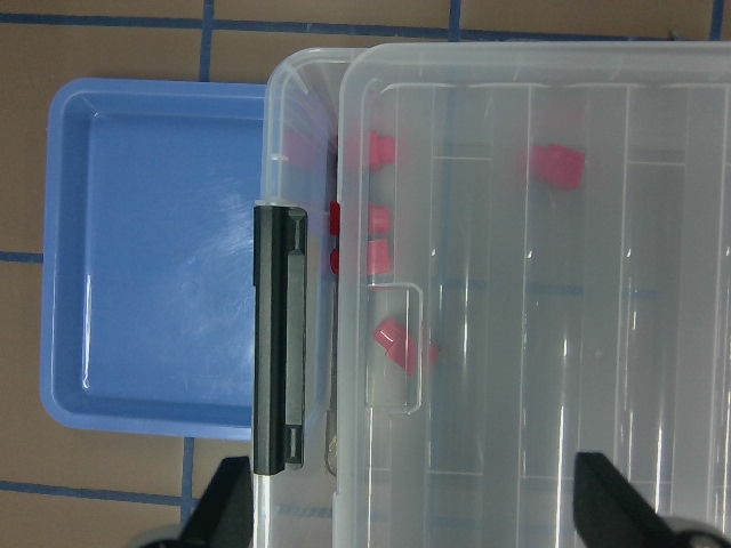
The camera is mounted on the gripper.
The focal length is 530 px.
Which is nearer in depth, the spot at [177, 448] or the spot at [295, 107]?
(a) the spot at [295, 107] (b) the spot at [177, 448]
(a)
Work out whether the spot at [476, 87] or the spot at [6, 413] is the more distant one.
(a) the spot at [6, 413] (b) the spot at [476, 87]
(a)
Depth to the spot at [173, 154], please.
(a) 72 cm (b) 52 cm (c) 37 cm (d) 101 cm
(b)
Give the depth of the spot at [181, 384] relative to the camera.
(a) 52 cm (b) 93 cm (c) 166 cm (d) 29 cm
(a)
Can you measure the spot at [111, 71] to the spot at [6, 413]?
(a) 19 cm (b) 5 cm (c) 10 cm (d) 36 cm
(d)
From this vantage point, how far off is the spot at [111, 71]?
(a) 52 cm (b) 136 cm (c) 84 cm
(a)
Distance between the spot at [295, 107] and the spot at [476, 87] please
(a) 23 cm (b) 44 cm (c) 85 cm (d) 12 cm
(d)
